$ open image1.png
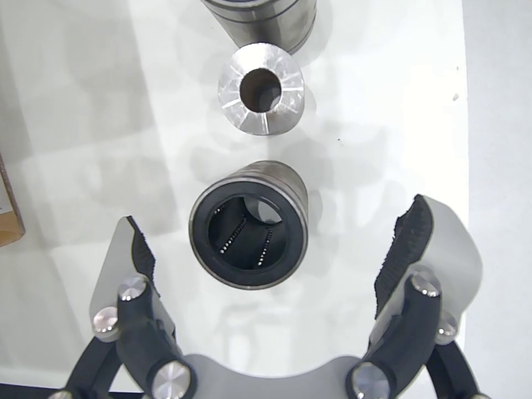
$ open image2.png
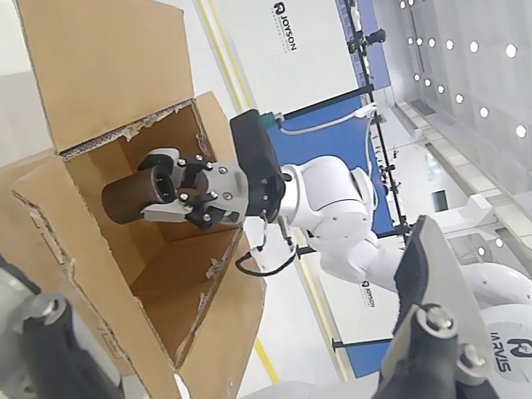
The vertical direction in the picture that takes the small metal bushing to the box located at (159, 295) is down.
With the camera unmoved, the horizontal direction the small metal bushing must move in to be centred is right.
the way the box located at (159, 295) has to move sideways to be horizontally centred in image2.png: right.
